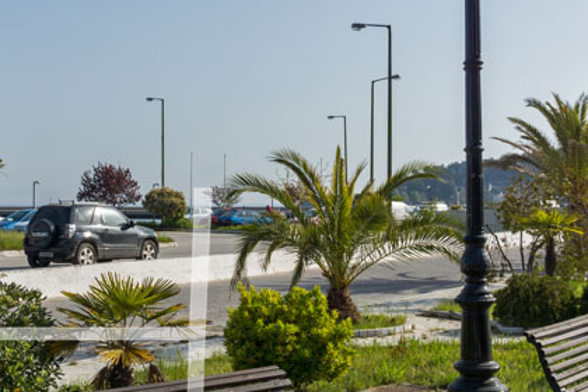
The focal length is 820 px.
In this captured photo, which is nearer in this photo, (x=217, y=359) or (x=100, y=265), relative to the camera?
(x=217, y=359)

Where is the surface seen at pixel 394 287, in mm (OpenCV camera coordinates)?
(2326, 2164, 19752)

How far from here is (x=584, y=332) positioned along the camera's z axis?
7204mm

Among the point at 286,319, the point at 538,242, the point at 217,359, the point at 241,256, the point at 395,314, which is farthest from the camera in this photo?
the point at 538,242

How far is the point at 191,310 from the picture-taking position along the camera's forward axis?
13710mm

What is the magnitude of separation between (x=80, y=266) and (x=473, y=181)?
1340 cm

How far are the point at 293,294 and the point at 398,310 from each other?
773 cm

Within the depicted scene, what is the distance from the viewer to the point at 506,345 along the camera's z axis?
11.1 m

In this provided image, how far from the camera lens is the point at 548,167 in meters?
19.6

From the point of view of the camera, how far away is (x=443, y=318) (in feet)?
46.4

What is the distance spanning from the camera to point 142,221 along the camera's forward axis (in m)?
48.7

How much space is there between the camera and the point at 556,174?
19.4 m

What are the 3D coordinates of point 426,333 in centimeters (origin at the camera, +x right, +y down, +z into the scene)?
(187, 198, 1206)

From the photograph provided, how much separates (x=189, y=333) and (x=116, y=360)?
3928 millimetres

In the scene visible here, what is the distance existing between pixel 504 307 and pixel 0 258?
56.4 ft

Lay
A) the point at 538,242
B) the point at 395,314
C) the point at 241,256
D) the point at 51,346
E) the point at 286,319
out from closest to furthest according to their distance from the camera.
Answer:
the point at 51,346, the point at 286,319, the point at 241,256, the point at 395,314, the point at 538,242

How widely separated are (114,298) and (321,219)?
17.4ft

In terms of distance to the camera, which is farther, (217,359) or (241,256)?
(241,256)

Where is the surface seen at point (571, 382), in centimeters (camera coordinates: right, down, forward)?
(211, 143, 655)

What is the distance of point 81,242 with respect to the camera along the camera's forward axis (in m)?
21.6

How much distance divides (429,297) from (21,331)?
12.6 meters

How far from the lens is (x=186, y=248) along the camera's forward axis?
32584 mm

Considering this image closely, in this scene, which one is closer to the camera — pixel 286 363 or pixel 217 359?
pixel 286 363
